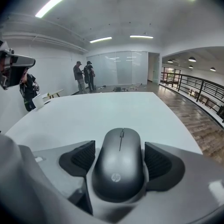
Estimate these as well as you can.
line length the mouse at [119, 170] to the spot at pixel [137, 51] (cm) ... 518.7
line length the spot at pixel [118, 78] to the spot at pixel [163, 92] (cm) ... 306.3
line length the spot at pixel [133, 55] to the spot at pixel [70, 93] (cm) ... 443.1
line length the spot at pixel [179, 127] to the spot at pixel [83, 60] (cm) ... 553.9
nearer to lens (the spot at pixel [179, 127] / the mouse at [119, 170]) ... mouse at [119, 170]
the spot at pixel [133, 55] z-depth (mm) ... 3316
